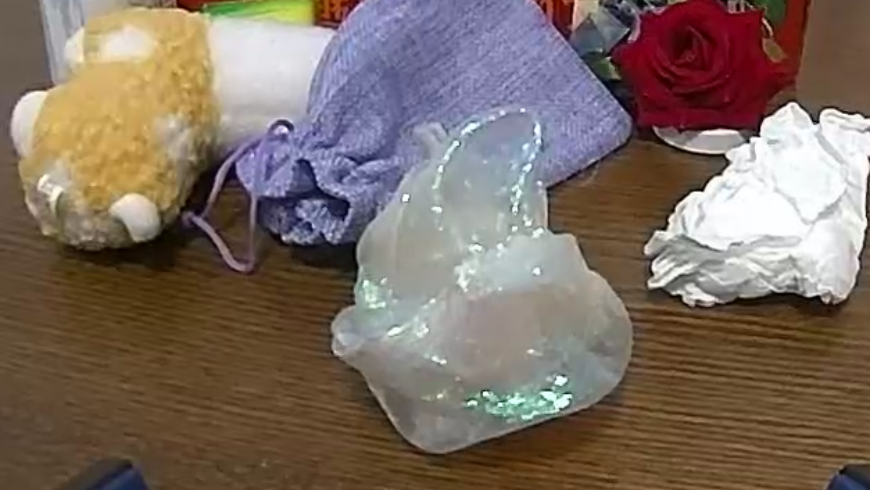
the iridescent plastic bag located at (483, 326) width across (m):
0.06
distance camera to the lilac drawstring pouch located at (453, 45) (m):
0.35
